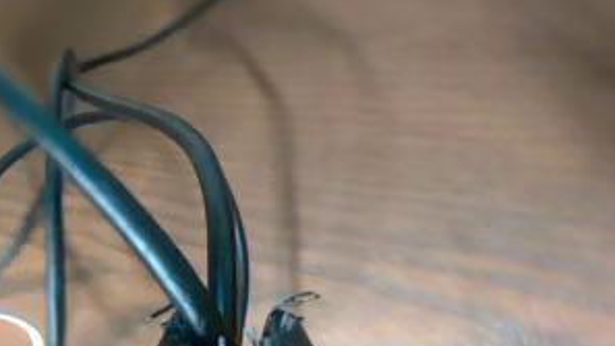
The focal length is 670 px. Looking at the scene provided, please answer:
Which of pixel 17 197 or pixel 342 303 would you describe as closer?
pixel 342 303

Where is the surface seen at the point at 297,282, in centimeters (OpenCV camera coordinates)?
(-0.5, 4.5, 28.3)

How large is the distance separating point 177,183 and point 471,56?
0.460 ft

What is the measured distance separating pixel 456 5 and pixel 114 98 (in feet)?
0.54

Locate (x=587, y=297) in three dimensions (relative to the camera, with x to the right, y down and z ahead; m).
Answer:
(0.094, 0.042, 0.247)

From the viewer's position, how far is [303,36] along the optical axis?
0.30m

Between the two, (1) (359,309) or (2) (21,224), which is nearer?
(1) (359,309)

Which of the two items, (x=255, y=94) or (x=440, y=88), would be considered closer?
(x=440, y=88)

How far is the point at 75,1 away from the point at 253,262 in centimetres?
18.1

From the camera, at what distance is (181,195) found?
309mm

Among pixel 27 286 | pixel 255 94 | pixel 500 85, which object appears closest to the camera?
pixel 500 85

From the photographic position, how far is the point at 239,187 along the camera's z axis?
11.81 inches

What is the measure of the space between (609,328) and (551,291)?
0.068 ft

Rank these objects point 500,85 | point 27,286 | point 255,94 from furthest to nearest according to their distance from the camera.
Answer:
point 27,286 → point 255,94 → point 500,85

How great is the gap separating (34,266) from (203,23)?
150mm

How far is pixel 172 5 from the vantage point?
0.33 meters

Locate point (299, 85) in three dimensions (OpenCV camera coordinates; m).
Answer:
(-0.005, -0.039, 0.299)

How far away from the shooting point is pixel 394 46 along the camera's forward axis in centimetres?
28.7

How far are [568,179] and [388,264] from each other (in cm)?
7.2

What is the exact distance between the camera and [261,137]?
0.30 meters

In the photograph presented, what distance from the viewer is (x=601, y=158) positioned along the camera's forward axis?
9.97 inches

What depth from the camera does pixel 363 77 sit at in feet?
0.95

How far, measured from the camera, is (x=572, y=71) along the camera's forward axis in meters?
0.26
